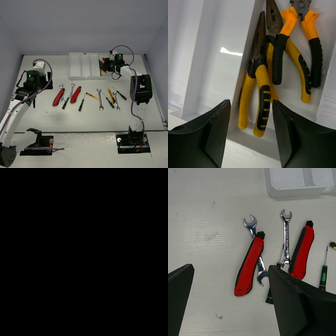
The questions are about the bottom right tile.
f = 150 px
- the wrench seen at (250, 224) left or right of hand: right
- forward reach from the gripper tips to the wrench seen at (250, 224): 0.205 metres
